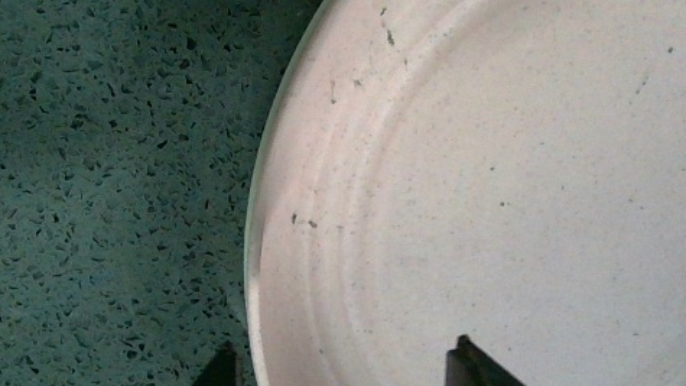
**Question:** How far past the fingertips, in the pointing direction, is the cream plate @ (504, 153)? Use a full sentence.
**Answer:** The cream plate @ (504, 153) lies ahead of the gripper tips, along the gripper axis, by 78 mm.

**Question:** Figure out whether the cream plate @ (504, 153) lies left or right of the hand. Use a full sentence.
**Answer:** The lateral correction needed for the cream plate @ (504, 153) is to the right.

